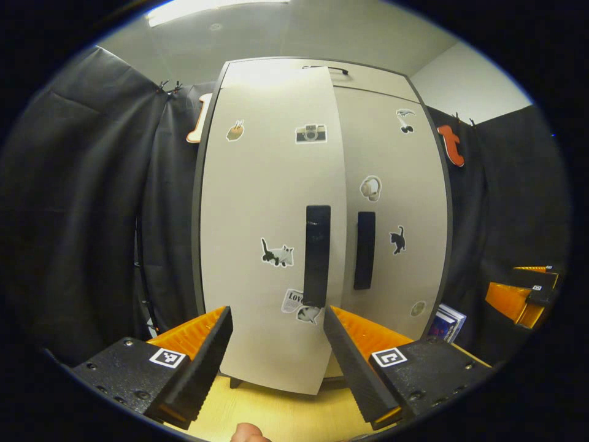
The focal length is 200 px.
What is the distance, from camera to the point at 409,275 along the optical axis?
0.309 meters

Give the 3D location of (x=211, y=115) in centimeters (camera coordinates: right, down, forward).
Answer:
(-16.6, -25.0, 32.5)

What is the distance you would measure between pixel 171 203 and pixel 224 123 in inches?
20.84

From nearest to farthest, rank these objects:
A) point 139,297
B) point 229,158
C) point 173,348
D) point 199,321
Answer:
point 173,348 → point 199,321 → point 229,158 → point 139,297

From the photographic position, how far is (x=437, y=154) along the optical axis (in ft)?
1.030

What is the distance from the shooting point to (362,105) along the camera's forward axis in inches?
12.86

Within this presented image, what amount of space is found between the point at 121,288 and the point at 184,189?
0.526m

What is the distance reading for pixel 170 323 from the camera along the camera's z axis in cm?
64.1

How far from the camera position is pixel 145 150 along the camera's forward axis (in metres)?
0.591

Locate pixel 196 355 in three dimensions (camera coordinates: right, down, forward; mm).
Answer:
(-50, 81, 70)

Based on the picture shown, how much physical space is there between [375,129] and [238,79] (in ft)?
1.084

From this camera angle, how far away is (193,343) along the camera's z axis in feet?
0.270

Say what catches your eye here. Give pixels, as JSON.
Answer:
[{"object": "sticker", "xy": [291, 301]}]

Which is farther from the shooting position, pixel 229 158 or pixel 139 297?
pixel 139 297

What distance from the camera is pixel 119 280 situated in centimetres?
47.5

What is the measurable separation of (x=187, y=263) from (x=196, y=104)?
32.12 inches

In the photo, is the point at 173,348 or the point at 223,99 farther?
the point at 223,99

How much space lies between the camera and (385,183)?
0.318 meters
